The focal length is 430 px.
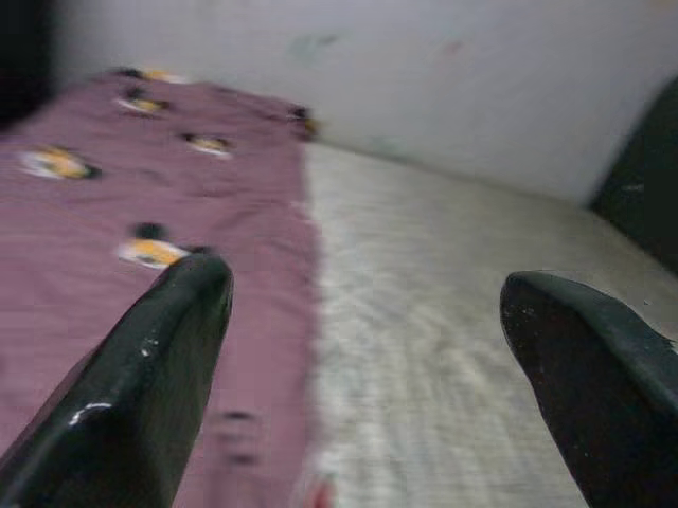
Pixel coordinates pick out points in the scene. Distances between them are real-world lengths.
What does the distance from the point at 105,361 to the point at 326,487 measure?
416 mm

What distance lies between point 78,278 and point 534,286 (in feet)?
1.95

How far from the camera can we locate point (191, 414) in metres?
0.08

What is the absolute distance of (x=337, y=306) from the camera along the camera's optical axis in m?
0.68

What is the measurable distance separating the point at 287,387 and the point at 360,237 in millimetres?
465

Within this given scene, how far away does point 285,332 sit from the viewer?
55.8 cm

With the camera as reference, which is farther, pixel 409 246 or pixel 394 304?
pixel 409 246

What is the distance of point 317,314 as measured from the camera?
2.066ft

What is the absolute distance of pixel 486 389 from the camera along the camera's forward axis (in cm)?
61.8

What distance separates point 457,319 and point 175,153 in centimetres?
66.8

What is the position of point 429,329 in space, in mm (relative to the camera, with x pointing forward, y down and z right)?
(701, 122, 141)

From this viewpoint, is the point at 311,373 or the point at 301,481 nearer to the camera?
the point at 301,481

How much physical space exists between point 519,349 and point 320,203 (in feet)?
2.94

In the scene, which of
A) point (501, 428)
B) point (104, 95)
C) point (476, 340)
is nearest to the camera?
point (501, 428)

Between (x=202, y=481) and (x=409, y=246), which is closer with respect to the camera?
(x=202, y=481)

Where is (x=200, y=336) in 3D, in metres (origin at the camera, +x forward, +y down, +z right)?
(0.081, 0.015, -0.027)

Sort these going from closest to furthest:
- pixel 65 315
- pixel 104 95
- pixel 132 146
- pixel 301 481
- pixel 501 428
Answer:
pixel 301 481, pixel 65 315, pixel 501 428, pixel 132 146, pixel 104 95

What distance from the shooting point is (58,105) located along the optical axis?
0.95 metres

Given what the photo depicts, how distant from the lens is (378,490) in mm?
443

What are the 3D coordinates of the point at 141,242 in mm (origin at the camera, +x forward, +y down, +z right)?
(649, -18, -305)

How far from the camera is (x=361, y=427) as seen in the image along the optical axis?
1.657 feet

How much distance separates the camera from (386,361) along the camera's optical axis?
0.61 metres

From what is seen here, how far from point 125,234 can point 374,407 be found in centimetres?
44.9
